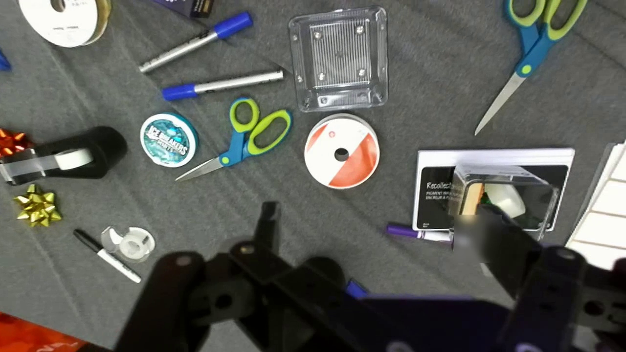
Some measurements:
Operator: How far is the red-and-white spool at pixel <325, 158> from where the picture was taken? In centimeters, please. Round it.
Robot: About 48 centimeters from the camera.
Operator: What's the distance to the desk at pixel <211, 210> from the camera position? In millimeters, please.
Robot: Somewhere near 562 millimeters.
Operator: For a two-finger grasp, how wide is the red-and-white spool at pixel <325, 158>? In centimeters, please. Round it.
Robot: Looks like 10 centimeters.
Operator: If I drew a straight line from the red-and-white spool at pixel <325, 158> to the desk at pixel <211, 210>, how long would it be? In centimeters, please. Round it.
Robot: Around 21 centimeters, point to point.
